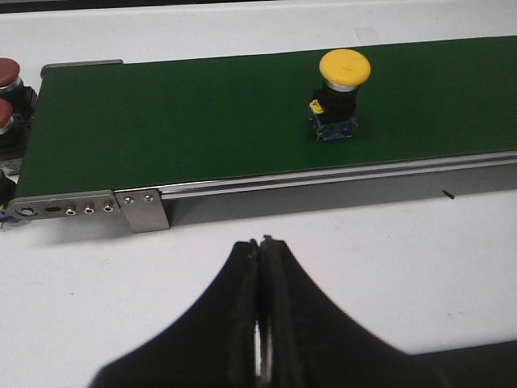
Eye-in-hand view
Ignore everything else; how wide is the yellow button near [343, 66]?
About 1.5 in
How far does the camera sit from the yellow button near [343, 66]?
About 12.0 in
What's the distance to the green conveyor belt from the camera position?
About 13.9 in
